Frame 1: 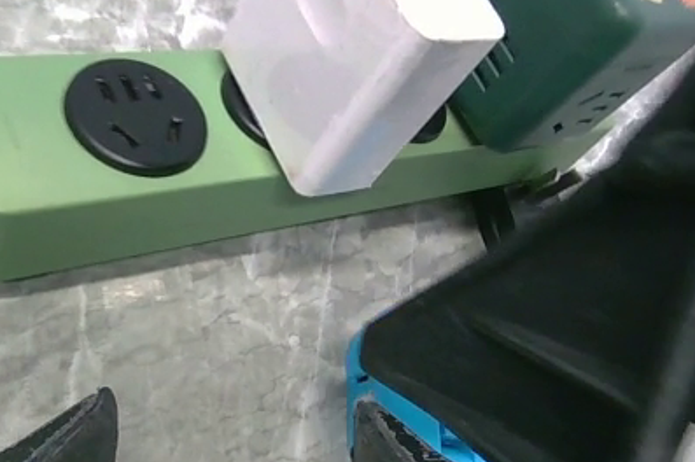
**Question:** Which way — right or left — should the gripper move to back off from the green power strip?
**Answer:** Right.

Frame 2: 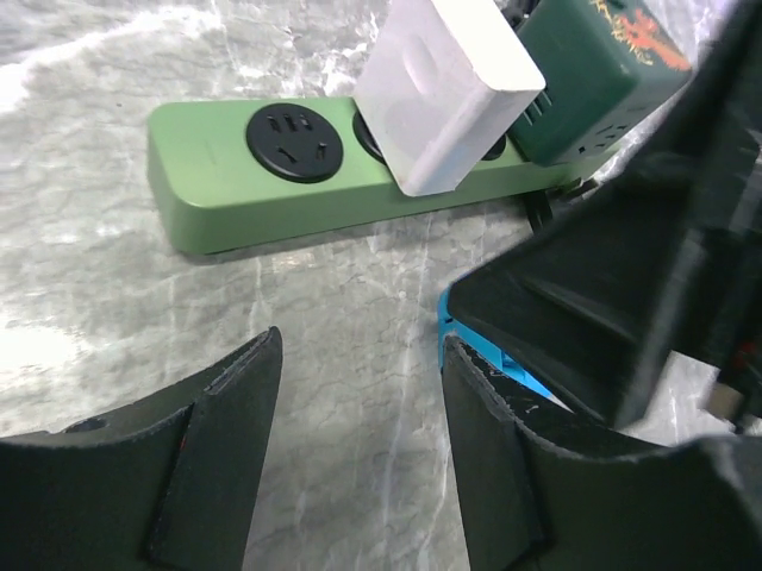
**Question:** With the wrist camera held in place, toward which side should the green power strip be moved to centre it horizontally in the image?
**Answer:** Right.

